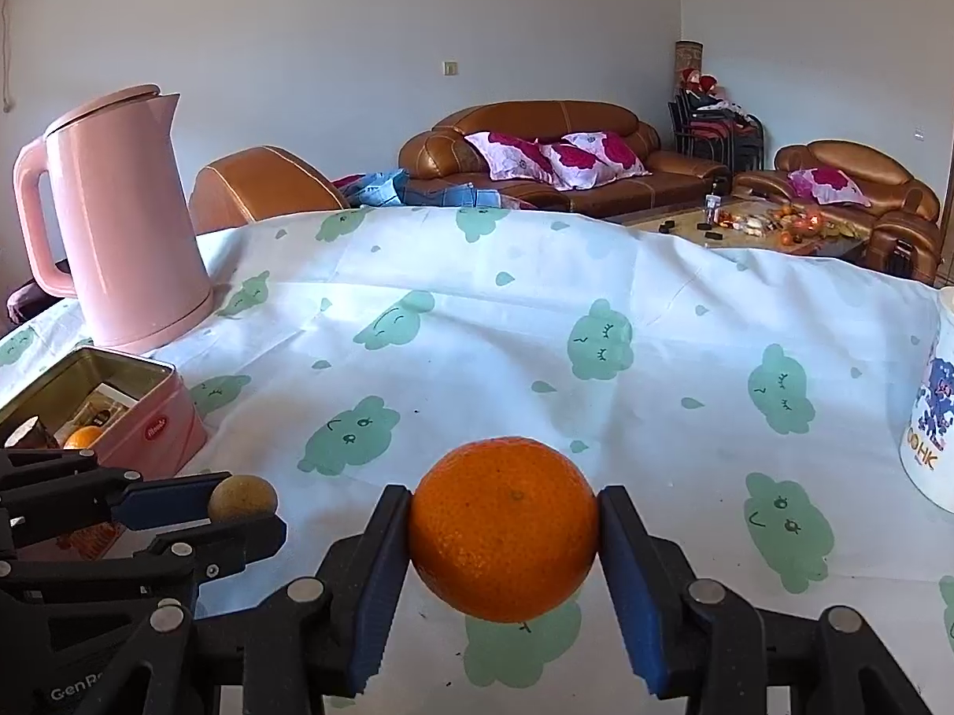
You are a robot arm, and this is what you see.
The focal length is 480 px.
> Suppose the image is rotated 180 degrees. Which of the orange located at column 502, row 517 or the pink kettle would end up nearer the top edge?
the orange
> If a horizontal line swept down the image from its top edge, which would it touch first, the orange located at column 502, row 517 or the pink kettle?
the pink kettle
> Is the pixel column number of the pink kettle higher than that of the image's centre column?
no
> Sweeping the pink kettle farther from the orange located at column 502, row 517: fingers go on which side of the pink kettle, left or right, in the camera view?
right
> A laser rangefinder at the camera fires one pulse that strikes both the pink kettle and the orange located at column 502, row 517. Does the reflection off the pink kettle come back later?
yes
